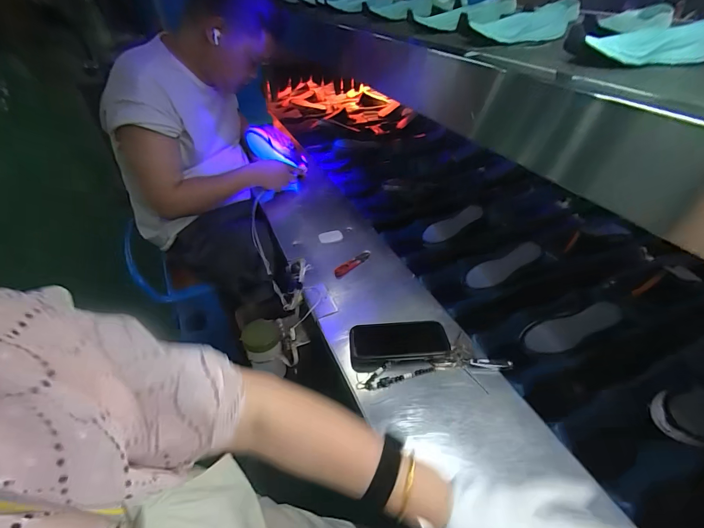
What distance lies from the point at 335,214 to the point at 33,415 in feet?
2.716

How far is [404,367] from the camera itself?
57.1 centimetres

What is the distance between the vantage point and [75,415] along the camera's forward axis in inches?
6.43

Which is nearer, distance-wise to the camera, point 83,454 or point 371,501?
point 83,454

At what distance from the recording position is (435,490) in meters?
0.331

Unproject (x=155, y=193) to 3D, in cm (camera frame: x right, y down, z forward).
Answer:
(-47.1, -16.9, 83.6)

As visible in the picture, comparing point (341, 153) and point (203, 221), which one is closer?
point (203, 221)

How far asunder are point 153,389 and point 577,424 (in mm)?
624

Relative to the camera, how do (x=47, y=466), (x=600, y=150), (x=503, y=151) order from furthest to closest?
(x=503, y=151) > (x=600, y=150) > (x=47, y=466)

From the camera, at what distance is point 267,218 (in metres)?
0.961

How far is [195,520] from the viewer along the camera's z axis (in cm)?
19.5

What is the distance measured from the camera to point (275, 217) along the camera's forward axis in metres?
0.952

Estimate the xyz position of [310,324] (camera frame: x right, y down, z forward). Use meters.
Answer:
(-0.084, 0.124, 0.709)

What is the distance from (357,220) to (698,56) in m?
0.658

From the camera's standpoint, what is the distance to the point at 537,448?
1.557 feet

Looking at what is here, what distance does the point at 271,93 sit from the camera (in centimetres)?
176.8

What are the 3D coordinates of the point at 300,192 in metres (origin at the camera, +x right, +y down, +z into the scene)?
(-0.154, -0.214, 1.047)

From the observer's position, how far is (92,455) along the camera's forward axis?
0.165 m

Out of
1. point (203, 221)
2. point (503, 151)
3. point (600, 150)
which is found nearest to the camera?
point (600, 150)

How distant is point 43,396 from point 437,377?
0.508 m

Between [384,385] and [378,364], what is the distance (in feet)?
0.111

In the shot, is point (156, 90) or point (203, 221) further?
point (203, 221)

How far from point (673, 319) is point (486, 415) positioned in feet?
1.630
